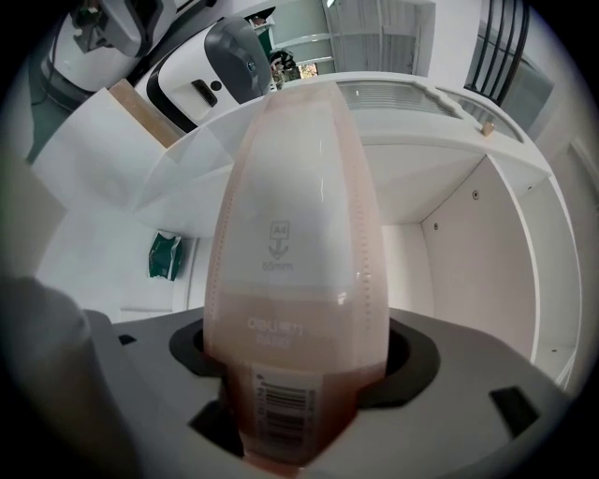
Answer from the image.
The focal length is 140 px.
The spot at (276, 202) appears at a camera distance of 8.8 cm.
The spot at (349, 210) appears at a camera distance of 8.5 cm.
The spot at (349, 304) appears at a camera distance of 7.1 cm.
The spot at (424, 194) appears at a camera distance of 19.0 cm.
